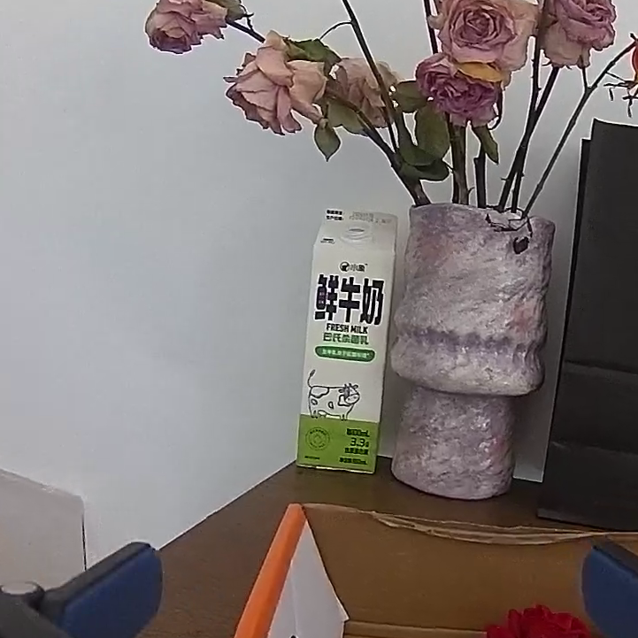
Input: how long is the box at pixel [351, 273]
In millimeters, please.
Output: Roughly 231 mm at its longest.
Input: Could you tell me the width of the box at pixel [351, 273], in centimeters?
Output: 7.0 cm, roughly.
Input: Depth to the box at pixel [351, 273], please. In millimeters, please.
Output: Looks like 567 mm.
